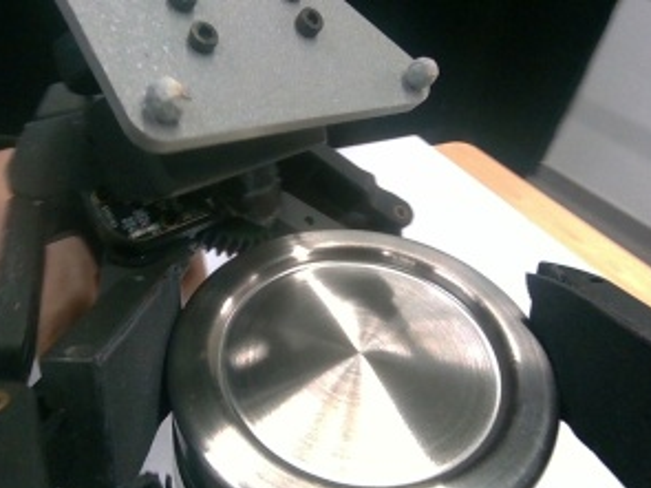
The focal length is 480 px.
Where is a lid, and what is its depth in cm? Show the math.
Position in the image: (360, 372)
Edge pixels: (171, 379), (550, 379)
Apparent size = 550 − 171 = 379 px
Real size ≈ 6.2 cm
Depth = focal length × real size / apparent size = 480 × 6.2 / 379 = 7.9 cm
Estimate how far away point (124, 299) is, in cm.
7.6
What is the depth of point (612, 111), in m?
1.804
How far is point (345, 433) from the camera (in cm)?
7.1
